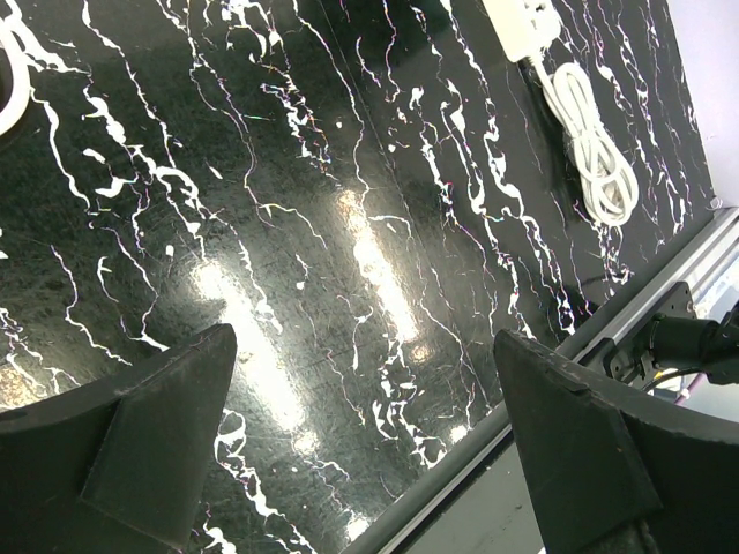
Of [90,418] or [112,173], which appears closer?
[90,418]

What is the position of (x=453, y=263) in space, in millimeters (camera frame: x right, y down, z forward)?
(72, -16, 399)

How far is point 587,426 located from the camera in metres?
0.087

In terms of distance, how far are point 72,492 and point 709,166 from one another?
0.816 meters

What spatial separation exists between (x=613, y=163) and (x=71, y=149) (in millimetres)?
464

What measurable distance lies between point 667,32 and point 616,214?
0.308 meters

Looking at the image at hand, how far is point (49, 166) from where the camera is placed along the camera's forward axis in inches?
9.83

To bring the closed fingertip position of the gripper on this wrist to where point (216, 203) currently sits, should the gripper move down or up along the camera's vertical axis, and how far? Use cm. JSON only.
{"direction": "up", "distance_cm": 7.0}

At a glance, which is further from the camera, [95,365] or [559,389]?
[95,365]

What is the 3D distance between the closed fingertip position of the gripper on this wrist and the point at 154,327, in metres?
0.184

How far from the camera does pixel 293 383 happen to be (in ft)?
1.060

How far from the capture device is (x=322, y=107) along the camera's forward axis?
0.335 meters

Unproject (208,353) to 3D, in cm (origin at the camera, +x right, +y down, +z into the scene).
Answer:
(-4.5, 2.0, 12.4)

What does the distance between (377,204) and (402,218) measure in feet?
0.086

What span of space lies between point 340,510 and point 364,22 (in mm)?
381

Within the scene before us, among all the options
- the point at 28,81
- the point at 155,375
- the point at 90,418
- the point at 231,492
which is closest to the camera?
the point at 90,418

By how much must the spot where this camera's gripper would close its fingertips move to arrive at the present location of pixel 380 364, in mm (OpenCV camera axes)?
(9, 47, 211)

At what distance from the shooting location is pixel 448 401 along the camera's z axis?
0.396 meters

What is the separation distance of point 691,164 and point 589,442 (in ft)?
2.268

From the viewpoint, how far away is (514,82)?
43.9cm

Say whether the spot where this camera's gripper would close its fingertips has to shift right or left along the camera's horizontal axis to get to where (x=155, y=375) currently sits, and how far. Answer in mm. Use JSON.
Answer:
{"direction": "left", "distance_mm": 45}

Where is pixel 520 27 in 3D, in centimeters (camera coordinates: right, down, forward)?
(13.8, -23.5, 41.2)

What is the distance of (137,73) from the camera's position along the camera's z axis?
27.2cm

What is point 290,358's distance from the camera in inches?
12.66

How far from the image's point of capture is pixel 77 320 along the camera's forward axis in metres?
0.256

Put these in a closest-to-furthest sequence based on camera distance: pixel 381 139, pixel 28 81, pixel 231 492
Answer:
pixel 28 81 → pixel 231 492 → pixel 381 139

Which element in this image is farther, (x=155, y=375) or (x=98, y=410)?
(x=155, y=375)
